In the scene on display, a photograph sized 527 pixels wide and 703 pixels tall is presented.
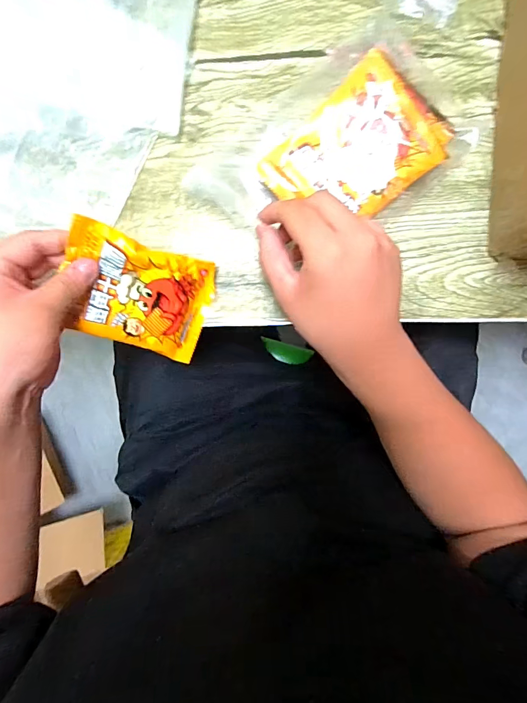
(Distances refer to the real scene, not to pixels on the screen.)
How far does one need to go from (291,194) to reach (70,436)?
1.06 metres

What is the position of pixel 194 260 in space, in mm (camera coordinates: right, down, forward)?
(-57, -75, 316)

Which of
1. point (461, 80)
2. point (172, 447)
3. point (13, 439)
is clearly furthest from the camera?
point (172, 447)

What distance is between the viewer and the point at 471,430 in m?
0.31

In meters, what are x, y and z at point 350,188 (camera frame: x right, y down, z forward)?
(0.069, -0.130, 0.305)

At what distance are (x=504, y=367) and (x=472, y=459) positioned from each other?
914 millimetres

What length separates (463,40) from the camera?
31.9cm

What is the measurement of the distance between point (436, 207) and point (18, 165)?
0.37 metres

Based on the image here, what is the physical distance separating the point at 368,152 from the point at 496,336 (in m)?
0.92

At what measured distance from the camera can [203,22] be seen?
1.064 feet

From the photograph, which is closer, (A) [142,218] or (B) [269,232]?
(B) [269,232]

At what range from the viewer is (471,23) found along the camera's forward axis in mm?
318

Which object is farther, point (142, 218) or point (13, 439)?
point (142, 218)

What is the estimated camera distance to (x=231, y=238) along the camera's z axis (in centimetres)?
33.4

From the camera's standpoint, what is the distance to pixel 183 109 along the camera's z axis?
1.076ft

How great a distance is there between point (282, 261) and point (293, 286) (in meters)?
0.02

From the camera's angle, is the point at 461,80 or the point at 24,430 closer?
the point at 24,430

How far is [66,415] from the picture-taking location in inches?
43.37

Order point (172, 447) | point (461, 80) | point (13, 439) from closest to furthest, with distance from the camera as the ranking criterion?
1. point (13, 439)
2. point (461, 80)
3. point (172, 447)

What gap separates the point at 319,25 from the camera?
323 millimetres

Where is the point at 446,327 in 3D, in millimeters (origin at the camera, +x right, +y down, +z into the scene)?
(212, -27, 442)

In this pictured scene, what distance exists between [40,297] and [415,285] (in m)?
0.29

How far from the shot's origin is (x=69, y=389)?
110.1 centimetres
